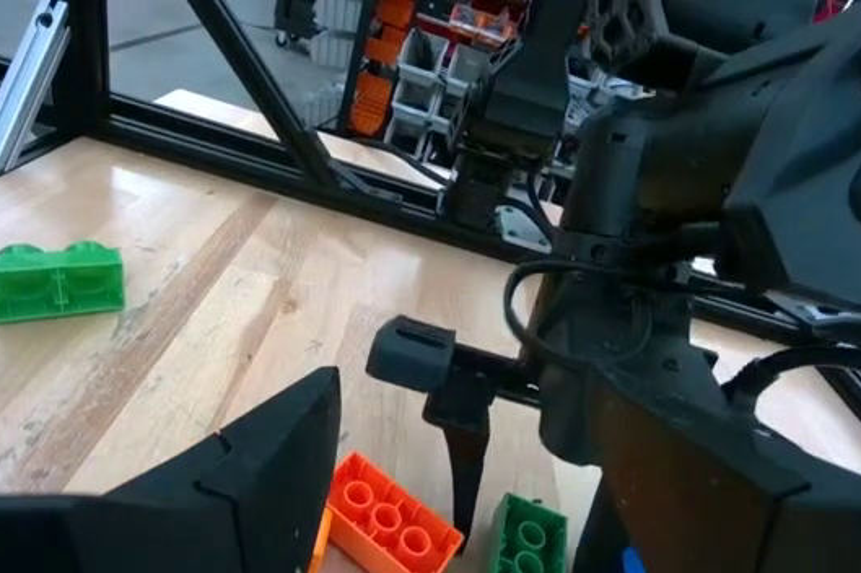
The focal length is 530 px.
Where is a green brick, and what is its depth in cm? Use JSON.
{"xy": [59, 284], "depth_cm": 28.5}
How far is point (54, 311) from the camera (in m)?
0.29
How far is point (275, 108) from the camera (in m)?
0.44
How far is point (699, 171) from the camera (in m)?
0.16
